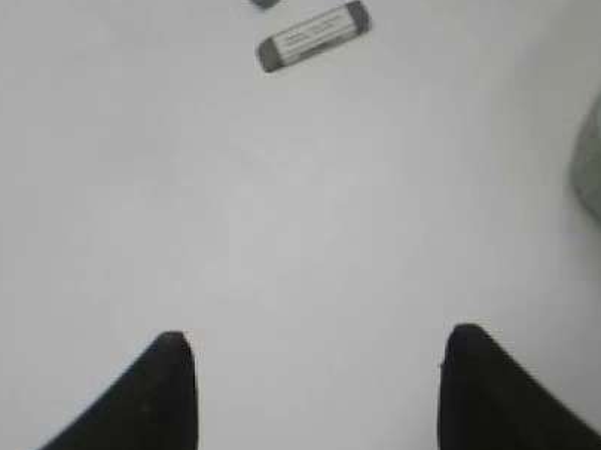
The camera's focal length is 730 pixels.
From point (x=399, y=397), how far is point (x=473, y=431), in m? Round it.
~0.27 m

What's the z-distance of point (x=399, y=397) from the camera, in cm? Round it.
The depth is 36 cm.

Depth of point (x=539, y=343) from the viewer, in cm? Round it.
Point (x=539, y=343) sits about 36 cm away.

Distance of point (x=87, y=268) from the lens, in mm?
390 mm or so.

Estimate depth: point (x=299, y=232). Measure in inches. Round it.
About 15 in.

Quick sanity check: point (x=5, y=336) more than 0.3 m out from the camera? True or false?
true

